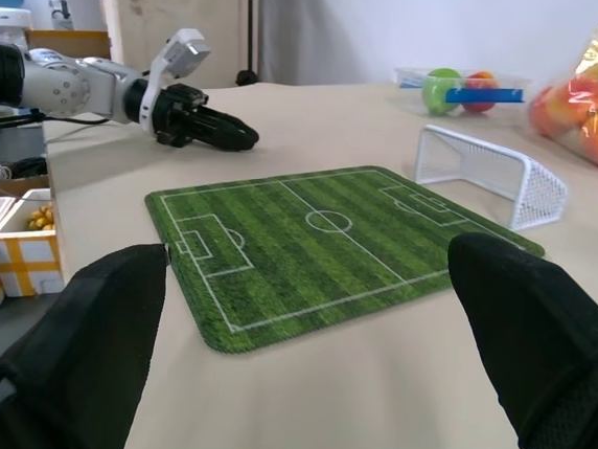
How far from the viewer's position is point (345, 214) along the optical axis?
0.317m

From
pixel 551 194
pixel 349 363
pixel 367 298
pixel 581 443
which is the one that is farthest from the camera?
pixel 551 194

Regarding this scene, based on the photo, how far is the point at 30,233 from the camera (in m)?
1.333

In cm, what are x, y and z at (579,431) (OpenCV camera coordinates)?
(4.3, 3.1, 6.2)

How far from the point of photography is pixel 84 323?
0.062m

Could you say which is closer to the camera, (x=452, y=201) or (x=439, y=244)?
(x=439, y=244)

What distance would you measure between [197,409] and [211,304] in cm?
6.3

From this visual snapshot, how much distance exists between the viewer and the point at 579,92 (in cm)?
48.0

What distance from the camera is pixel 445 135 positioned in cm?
34.8

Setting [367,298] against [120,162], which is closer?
[367,298]

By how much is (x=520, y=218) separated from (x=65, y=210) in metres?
0.336

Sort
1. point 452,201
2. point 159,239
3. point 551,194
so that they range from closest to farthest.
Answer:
1. point 159,239
2. point 551,194
3. point 452,201

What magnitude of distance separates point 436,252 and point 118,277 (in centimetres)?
22.9

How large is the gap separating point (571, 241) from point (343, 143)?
278 mm

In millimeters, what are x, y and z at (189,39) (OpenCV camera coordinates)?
(-109, -185, 410)

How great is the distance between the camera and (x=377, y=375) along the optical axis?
17.2 centimetres

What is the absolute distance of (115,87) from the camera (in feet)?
1.452

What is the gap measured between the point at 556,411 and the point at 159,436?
12.6 centimetres

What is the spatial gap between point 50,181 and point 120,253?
0.330m

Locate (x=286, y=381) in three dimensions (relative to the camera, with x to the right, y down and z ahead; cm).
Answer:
(-0.5, 6.4, 16.8)

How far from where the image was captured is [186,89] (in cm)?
44.8

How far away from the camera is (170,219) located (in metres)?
0.293

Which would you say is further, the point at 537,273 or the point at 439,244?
the point at 439,244
